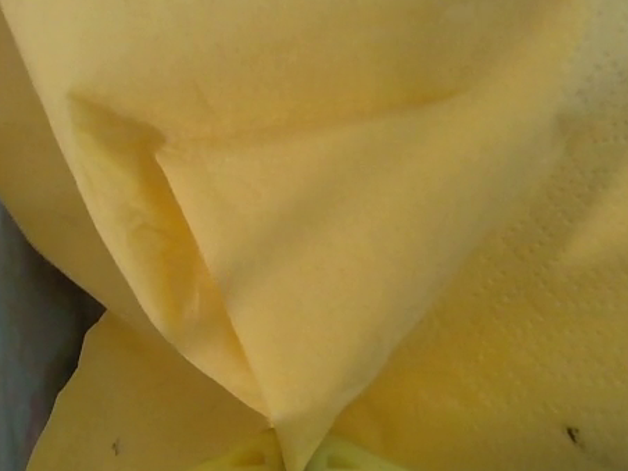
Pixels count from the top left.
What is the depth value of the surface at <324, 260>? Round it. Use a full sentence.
The surface at <324, 260> has a depth from the camera of 8 centimeters.
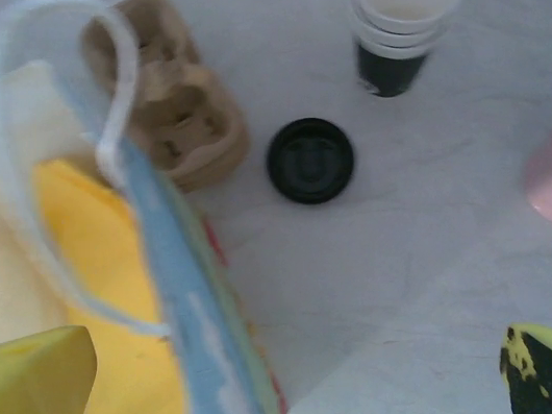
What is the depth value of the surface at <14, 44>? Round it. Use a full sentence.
The surface at <14, 44> has a depth from the camera of 53 centimeters.
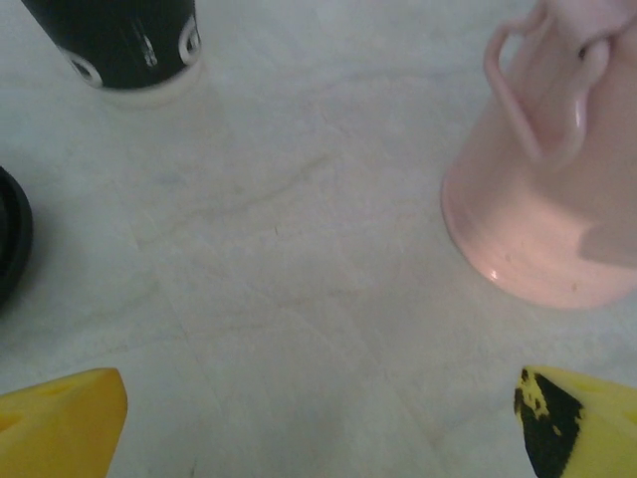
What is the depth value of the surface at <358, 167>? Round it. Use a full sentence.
The surface at <358, 167> has a depth from the camera of 19 centimeters.
